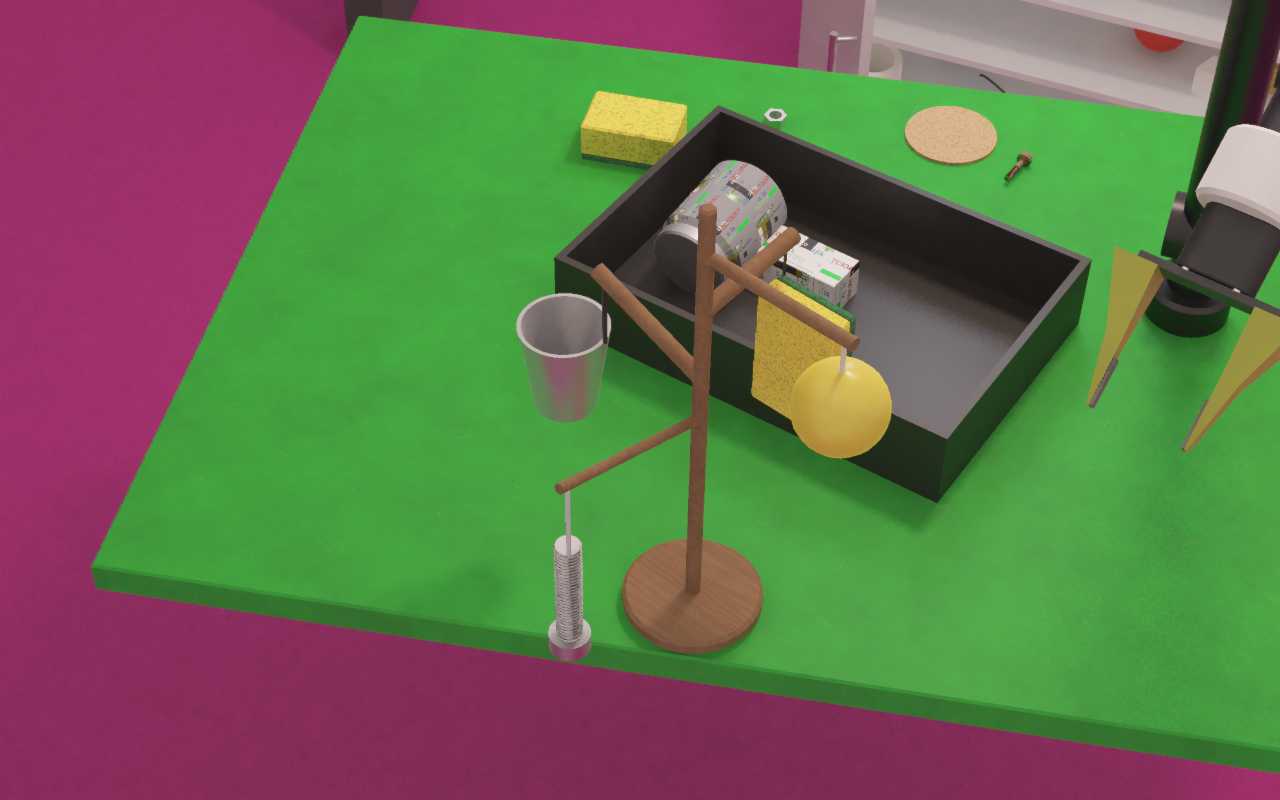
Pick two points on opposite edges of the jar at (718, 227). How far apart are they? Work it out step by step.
Physical size ≈ 12.4 cm
Endpoints: (671, 279), (767, 176)
Apparent size = √((767 - 671)² + (279 - 176)²) = 141 px
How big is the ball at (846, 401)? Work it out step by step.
Physical size ≈ 6.5 cm
Endpoints: (805, 443), (876, 371)
Apparent size = √((876 - 805)² + (443 - 371)²) = 101 px
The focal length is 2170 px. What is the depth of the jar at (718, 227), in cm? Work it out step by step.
Distance = focal length · physical size / apparent size = 2170 · 12.4 / 141 = 190.8 cm
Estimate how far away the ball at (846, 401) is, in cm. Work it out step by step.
Distance = focal length · physical size / apparent size = 2170 · 6.5 / 101 = 139.7 cm
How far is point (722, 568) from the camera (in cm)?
168.7
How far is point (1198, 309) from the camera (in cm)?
187.3
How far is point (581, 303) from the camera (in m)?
1.61
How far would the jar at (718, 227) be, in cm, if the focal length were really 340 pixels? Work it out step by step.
Distance = focal length · physical size / apparent size = 340 · 12.4 / 141 = 29.9 cm
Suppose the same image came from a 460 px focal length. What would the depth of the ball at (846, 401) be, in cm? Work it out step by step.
Distance = focal length · physical size / apparent size = 460 · 6.5 / 101 = 29.6 cm
